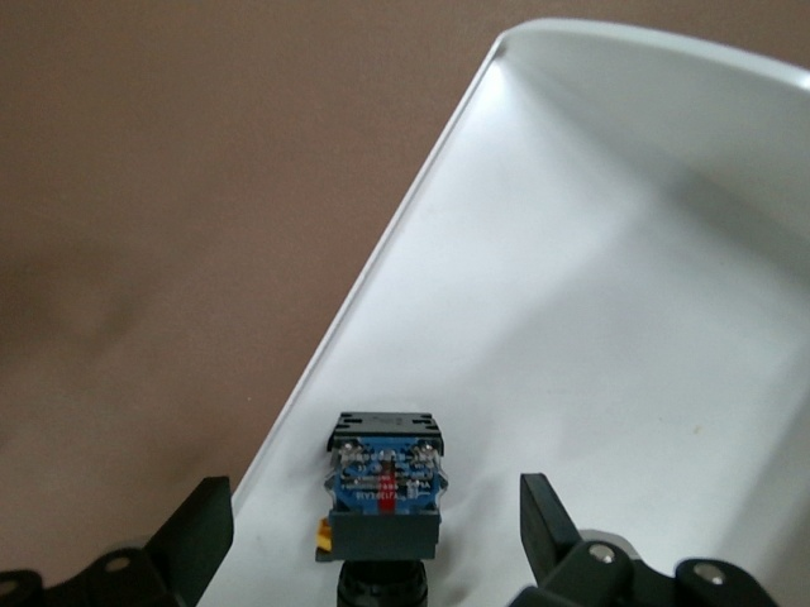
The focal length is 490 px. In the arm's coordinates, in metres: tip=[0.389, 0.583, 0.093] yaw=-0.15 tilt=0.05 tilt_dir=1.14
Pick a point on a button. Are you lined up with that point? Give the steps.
Button: at (384, 487)
Where the gripper would land: (376, 475)
Error right in the image ≈ 0.004 m
Error up in the image ≈ -0.004 m
Image right, in the arm's axes = (cos(yaw), sin(yaw)) = (cos(-0.15), sin(-0.15)) = (0.989, -0.149)
Image up, in the arm's axes = (-sin(yaw), cos(yaw)) = (0.149, 0.989)
Move = error right × image right + error up × image up = 0.004 × (0.989, -0.149) + (-0.004) × (0.149, 0.989) = (0.003, -0.005) m
Target = tip + move = (0.389, 0.583) + (0.003, -0.005) = (0.392, 0.578) m
Length of the move = √(0.003² + (-0.005)²) = 0.006 m
Lined up (within 0.02 m)? 0.006 < 0.02, so yes
